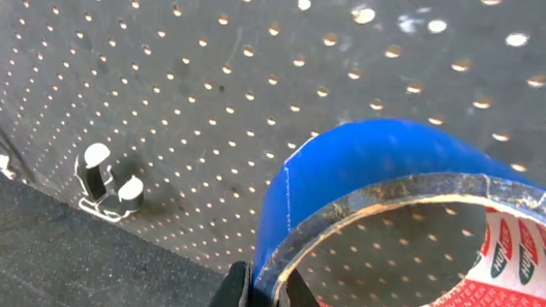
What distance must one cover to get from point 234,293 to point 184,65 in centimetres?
14.7

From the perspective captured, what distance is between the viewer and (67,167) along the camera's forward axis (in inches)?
13.49

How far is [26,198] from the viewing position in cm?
43.0

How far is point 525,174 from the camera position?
15.5cm

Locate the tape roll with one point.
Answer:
[377, 171]

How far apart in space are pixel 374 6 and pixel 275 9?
42 millimetres

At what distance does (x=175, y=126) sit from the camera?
231 mm

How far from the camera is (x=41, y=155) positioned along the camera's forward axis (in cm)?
35.0

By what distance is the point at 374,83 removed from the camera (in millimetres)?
155

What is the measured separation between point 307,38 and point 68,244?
0.379m

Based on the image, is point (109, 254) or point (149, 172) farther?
point (109, 254)

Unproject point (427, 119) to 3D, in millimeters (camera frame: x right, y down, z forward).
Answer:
(70, -15, 156)

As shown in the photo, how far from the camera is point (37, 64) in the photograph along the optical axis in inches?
9.71

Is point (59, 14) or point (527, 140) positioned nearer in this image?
point (527, 140)

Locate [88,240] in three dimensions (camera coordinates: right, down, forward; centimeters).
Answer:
(-21.8, 10.3, 38.8)

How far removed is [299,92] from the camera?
174mm

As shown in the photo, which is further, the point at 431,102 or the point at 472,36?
the point at 431,102

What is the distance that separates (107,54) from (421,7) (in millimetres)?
179
